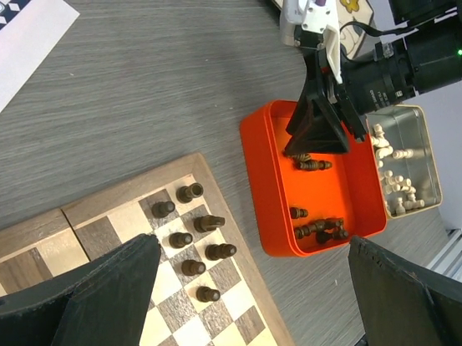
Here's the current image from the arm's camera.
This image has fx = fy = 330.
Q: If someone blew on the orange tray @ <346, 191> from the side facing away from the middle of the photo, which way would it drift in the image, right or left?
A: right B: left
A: B
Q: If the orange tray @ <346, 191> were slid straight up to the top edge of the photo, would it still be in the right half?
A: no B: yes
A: B
